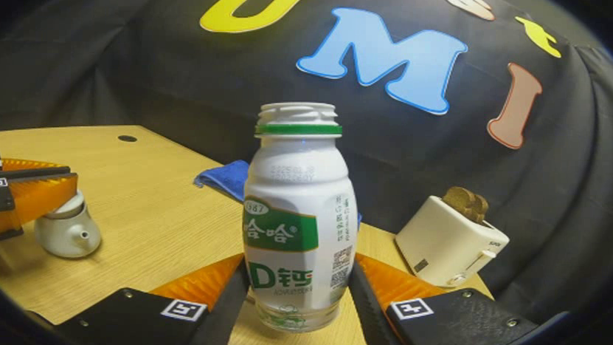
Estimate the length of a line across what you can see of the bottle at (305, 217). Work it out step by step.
Real span ~ 5.4 cm
Edges: (243, 217), (356, 217)
Span in pixels = 356 - 243 = 113 px
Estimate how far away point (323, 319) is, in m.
0.128
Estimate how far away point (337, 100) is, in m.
0.527
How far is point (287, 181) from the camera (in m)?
0.102
